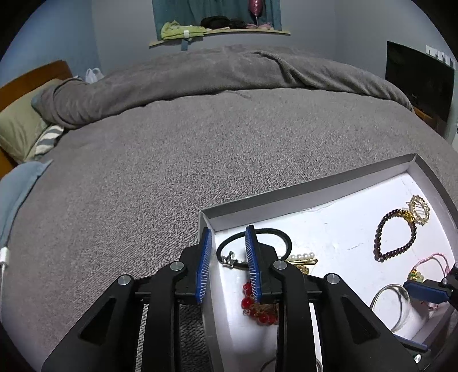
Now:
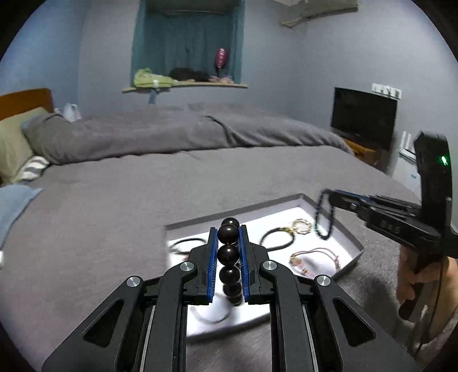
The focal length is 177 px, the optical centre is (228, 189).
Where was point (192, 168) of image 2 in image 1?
[244, 108]
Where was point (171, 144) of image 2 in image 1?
[211, 83]
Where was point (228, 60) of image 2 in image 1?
[264, 7]
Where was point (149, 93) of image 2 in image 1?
[180, 44]
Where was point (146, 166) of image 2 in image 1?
[178, 110]
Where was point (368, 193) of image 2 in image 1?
[451, 171]
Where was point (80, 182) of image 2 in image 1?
[93, 142]
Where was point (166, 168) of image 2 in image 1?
[205, 110]
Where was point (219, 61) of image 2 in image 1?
[254, 9]
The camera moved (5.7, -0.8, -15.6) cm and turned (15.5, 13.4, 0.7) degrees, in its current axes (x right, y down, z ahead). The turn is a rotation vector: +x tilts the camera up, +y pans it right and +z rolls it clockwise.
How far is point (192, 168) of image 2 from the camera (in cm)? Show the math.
Same point in image 1: (244, 108)
Lens distortion: too large to triangulate
Depth by eye ≈ 55.7 cm
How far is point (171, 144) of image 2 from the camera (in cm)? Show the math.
Same point in image 1: (211, 83)
Lens distortion: too large to triangulate
Depth by eye ≈ 67.0 cm
